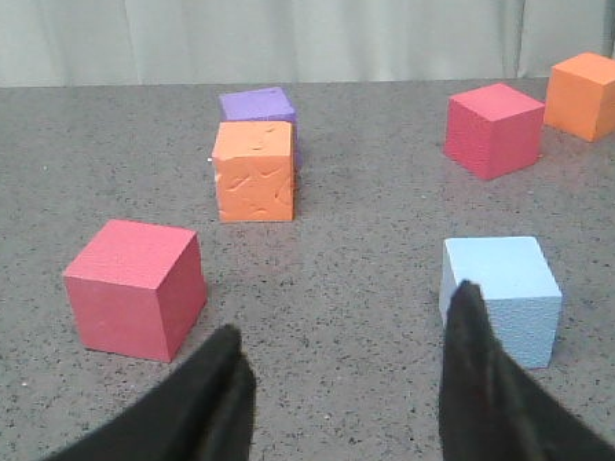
**Question:** Next: the spot at pixel <559, 125> or the spot at pixel <70, 213>, which is closer to the camera?
**Answer:** That would be the spot at pixel <70, 213>.

**Question:** Okay, the spot at pixel <428, 383> versus the spot at pixel <370, 54>: which one's closer to the camera?
**Answer:** It looks like the spot at pixel <428, 383> is nearer.

**Question:** Out of the spot at pixel <401, 90> and the spot at pixel <579, 97>, which is closer in?
**Answer:** I'd say the spot at pixel <579, 97>.

